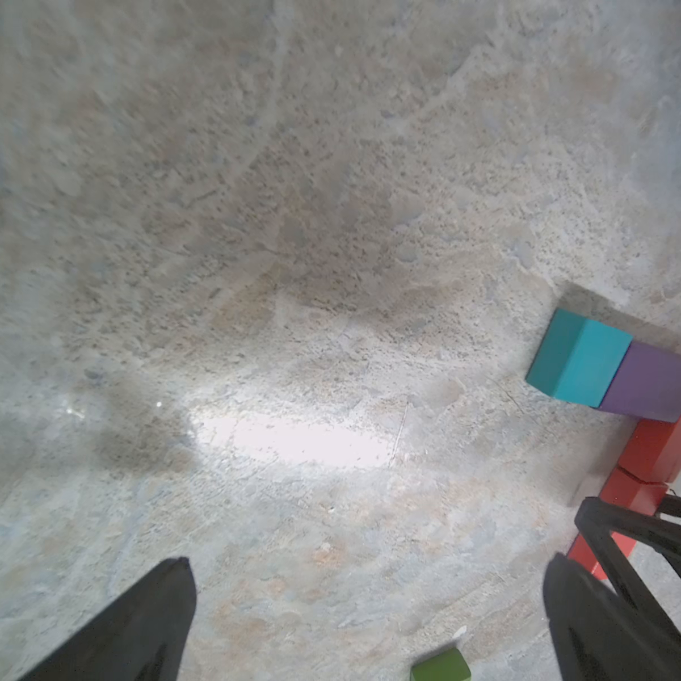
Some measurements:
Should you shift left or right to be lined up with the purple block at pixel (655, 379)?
right
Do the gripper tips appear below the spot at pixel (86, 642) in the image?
no
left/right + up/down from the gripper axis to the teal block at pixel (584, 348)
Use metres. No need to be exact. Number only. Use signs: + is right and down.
[0.08, -0.03]
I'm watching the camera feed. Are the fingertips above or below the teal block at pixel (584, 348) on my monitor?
below
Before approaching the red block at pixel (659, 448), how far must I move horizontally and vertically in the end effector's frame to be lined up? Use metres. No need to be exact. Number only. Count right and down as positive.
[0.14, 0.03]
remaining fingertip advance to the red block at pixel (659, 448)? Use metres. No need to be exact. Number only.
0.08
